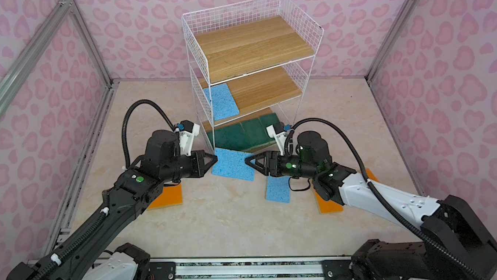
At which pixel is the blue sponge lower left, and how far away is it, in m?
(224, 104), 0.804 m
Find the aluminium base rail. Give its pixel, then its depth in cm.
(305, 276), 76.3 cm
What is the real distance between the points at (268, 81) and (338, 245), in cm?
52.6
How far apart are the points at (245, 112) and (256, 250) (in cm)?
40.0
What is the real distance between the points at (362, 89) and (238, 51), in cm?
75.6
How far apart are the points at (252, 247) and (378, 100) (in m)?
0.85
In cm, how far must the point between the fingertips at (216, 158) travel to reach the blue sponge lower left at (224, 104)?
15.6
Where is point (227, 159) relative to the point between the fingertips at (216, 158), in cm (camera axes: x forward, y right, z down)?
0.2, 3.1, 0.5
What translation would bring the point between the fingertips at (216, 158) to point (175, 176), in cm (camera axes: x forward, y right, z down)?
-11.8, -9.4, 1.9
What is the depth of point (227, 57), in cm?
70.5
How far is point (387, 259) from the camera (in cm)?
58.4
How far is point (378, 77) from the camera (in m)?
1.23
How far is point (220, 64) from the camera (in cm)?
69.1
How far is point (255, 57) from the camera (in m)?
0.71
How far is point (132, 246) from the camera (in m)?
0.69
